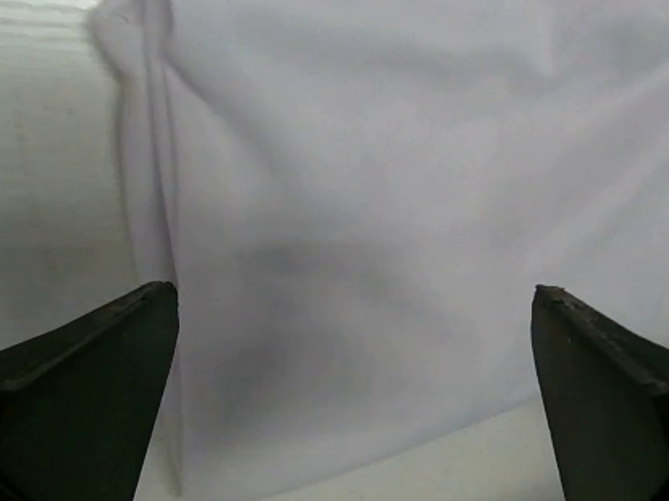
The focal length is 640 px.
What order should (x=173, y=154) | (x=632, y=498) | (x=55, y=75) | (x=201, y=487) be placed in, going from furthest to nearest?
1. (x=201, y=487)
2. (x=173, y=154)
3. (x=55, y=75)
4. (x=632, y=498)

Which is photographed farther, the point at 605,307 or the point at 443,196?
the point at 605,307

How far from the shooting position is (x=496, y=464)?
0.323 m

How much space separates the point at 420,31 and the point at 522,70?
0.170 feet

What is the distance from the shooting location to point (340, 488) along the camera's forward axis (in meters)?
0.289

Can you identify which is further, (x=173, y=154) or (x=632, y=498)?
(x=173, y=154)

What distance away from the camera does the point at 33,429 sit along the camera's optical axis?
0.092 metres

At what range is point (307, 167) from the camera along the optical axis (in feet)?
0.783

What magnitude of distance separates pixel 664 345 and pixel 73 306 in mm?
305

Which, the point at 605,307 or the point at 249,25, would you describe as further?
the point at 605,307

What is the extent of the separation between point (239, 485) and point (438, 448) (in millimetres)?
97

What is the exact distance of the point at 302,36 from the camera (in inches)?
8.67

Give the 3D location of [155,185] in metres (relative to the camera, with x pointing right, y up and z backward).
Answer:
(-0.061, 0.023, -0.220)

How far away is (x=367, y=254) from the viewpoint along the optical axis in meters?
0.259

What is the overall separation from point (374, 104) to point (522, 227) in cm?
9.4

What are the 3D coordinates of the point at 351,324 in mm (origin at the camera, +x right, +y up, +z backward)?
(7, -30, -265)

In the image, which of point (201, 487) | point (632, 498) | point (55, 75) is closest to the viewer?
point (632, 498)

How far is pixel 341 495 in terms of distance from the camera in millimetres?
290

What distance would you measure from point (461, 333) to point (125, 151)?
163 mm

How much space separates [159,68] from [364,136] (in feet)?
0.258

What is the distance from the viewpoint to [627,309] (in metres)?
0.324

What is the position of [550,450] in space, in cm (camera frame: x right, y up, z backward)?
(11.5, -10.7, -33.5)

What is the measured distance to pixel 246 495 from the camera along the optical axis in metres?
0.266
